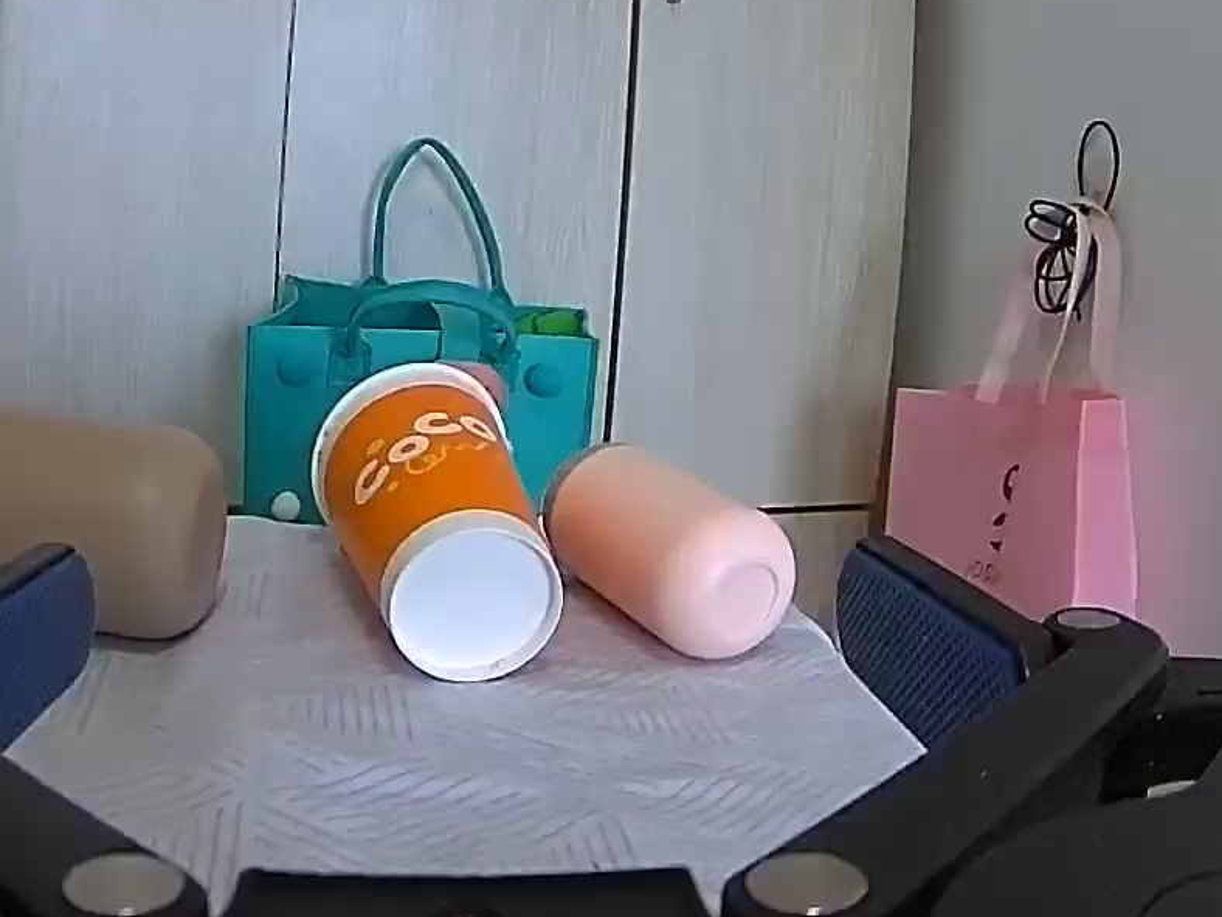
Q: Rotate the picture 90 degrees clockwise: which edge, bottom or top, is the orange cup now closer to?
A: Top.
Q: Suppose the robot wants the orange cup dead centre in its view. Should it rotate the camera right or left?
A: Left.
